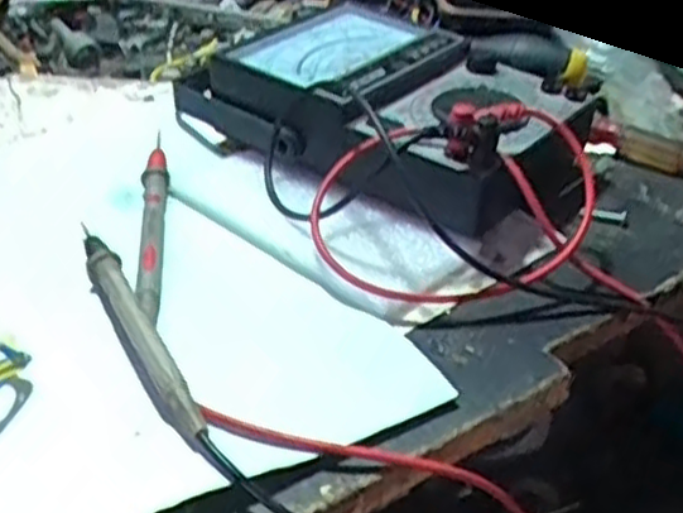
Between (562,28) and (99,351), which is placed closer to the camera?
(99,351)

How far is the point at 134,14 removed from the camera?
578mm

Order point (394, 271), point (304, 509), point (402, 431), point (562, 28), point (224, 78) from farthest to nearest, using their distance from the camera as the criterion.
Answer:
1. point (562, 28)
2. point (224, 78)
3. point (394, 271)
4. point (402, 431)
5. point (304, 509)

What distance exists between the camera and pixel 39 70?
0.51m

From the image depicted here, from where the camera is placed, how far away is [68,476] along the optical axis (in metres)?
0.29

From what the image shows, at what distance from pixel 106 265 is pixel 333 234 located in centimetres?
9.6

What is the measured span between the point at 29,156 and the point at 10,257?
0.272 feet

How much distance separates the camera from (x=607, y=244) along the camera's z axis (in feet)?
1.35

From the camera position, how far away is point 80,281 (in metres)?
0.37

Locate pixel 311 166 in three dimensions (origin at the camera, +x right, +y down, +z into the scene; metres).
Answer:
(-0.014, -0.042, 0.415)

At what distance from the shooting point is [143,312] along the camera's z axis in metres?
0.34

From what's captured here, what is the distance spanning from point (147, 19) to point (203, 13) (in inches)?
1.56

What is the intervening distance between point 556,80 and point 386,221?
0.358 ft

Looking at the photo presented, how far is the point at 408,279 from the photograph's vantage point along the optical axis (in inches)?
14.38

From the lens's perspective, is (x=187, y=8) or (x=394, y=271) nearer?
(x=394, y=271)

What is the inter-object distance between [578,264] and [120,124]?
0.24m

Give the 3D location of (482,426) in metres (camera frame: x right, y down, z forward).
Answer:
(0.051, 0.061, 0.322)

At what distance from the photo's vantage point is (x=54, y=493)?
0.923 feet

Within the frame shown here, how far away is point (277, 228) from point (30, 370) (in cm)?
11.7

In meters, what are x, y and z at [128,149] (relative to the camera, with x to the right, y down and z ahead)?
(-0.106, -0.053, 0.444)

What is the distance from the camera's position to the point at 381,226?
0.39m

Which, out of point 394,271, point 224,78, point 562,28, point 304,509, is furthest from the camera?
point 562,28

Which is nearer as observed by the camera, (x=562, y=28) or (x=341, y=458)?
(x=341, y=458)
